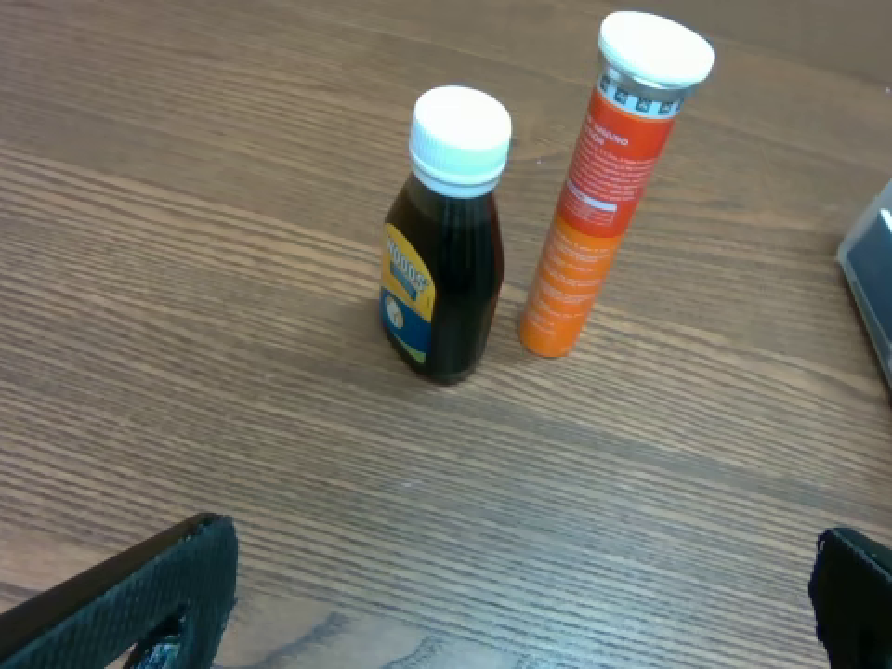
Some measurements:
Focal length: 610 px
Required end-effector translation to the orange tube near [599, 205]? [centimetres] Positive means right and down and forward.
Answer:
[2.7, -2.2, 13.3]
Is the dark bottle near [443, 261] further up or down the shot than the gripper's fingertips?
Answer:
up
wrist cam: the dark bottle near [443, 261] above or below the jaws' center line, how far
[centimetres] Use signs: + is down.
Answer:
-0.6
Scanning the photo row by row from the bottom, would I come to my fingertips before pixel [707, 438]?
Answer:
yes
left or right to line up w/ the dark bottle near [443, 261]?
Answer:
left
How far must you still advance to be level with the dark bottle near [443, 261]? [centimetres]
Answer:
12.1
